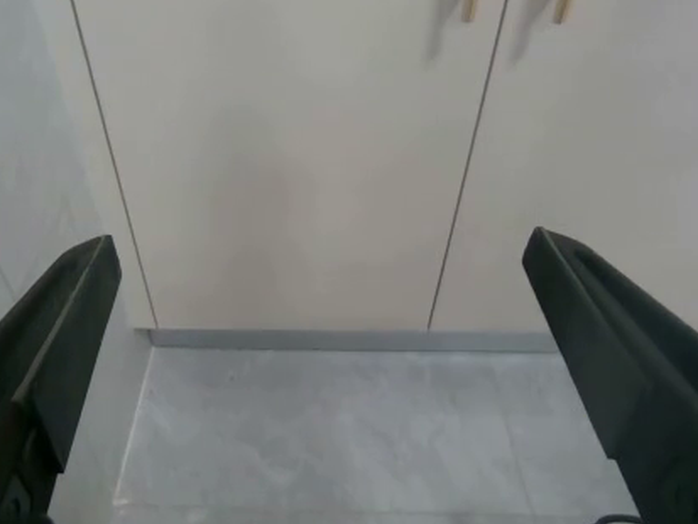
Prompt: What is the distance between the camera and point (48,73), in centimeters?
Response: The depth is 49.5 centimeters.

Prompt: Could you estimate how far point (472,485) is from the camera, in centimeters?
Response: The camera is 75.4 centimeters from point (472,485).

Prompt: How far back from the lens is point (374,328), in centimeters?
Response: The depth is 79.0 centimeters.

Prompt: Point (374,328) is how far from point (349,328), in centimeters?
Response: approx 3.6 centimeters

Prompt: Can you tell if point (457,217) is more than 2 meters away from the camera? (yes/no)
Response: no

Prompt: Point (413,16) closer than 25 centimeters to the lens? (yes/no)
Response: no

